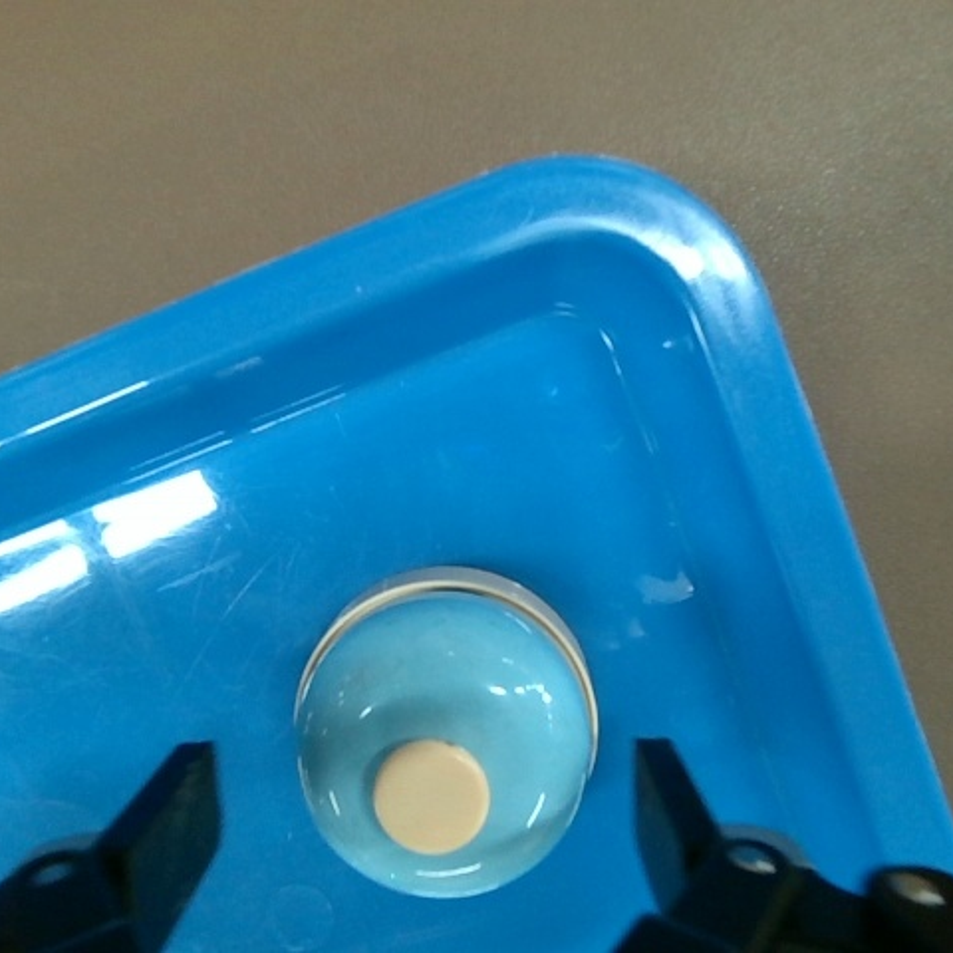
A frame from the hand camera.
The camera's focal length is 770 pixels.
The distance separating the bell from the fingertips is 0.034 metres.
